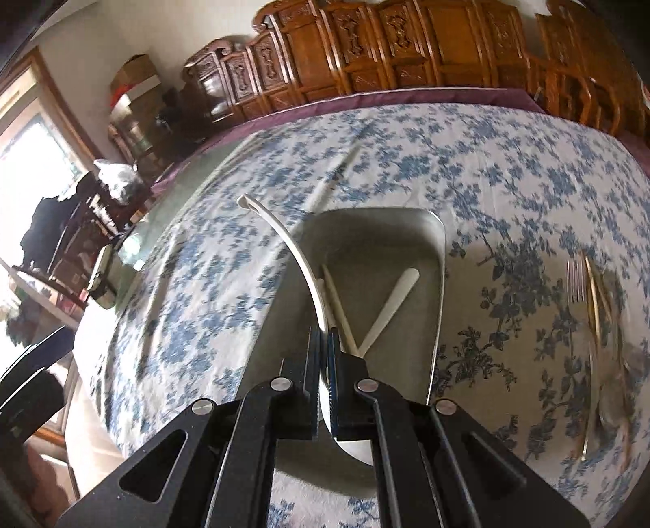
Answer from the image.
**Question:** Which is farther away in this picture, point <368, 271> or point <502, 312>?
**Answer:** Point <368, 271>.

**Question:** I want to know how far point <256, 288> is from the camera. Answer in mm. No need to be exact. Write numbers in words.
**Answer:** Two hundred seventy-three millimetres.

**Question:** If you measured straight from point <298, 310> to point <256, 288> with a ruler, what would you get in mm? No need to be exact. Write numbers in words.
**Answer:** Eighty-six millimetres.

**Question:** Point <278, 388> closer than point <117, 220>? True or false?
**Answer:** True.

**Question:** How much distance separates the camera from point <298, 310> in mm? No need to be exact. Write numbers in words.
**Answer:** Two hundred seven millimetres.

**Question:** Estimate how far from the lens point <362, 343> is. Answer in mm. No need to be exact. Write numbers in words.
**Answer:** One hundred ninety-three millimetres.

